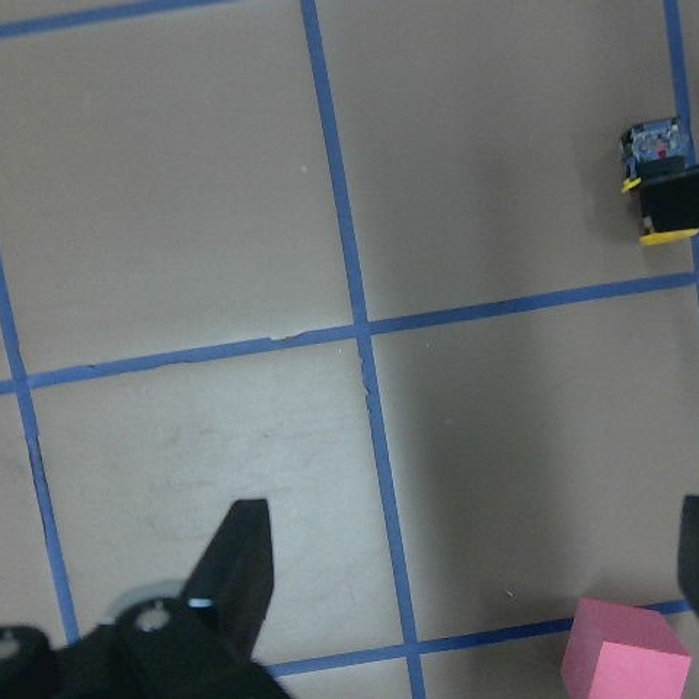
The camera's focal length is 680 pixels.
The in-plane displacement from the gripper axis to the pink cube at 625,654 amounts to 11.1 cm to the right and 21.2 cm down.
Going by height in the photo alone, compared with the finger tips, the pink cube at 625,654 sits lower.
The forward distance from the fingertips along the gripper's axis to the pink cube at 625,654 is 24.2 cm.
